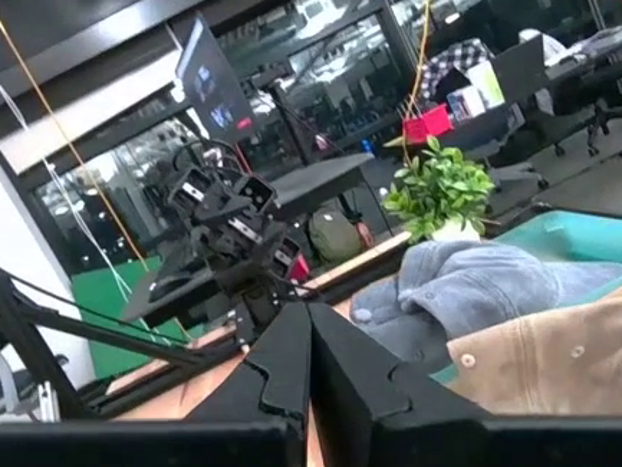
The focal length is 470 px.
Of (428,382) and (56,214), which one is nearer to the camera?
(428,382)

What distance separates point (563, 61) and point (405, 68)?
1254 millimetres

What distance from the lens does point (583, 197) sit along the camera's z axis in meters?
3.050

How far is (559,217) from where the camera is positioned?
1.834 feet

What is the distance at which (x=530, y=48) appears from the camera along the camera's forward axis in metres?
2.594

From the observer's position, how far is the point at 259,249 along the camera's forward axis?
0.597 m

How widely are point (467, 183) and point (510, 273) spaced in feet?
1.007

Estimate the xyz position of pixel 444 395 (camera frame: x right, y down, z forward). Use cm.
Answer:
(1.8, 2.2, 6.5)

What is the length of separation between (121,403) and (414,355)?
55.4 centimetres

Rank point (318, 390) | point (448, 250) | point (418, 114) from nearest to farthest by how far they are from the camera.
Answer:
point (318, 390) → point (448, 250) → point (418, 114)

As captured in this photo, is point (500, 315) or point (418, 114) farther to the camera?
point (418, 114)

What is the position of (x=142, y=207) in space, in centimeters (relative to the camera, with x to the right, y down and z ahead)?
(-121.5, -18.7, 328.2)

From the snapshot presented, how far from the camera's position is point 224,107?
4.350ft

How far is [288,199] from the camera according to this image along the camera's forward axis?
4.096 feet

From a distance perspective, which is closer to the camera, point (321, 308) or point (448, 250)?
point (321, 308)

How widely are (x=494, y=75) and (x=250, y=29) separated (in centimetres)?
179.8

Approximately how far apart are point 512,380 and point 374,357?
0.273 metres

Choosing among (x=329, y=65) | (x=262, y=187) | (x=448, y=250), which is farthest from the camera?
(x=329, y=65)

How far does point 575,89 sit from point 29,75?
383.8 centimetres

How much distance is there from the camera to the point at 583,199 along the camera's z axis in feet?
9.931

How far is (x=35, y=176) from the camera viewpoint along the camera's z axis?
306.0cm

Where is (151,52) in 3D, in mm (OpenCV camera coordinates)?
(-1091, -1235, 3113)

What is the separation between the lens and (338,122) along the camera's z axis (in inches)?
146.95
